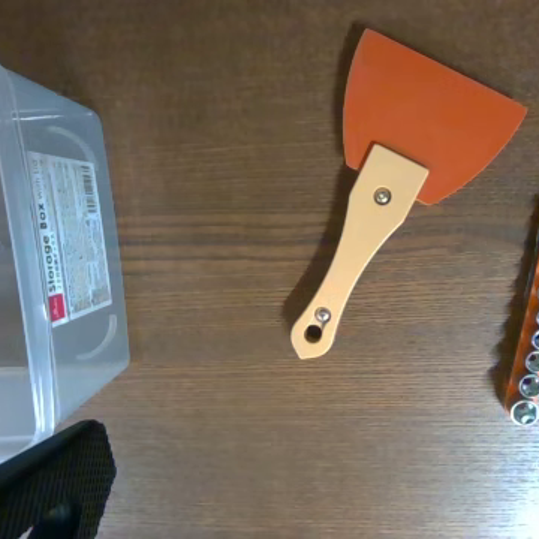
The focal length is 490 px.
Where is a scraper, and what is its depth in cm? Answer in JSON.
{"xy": [430, 125], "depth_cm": 26.7}
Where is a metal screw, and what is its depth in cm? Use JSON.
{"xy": [381, 195], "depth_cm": 27.5}
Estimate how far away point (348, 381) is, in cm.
30.3
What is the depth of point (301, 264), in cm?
29.6
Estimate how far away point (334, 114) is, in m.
0.284
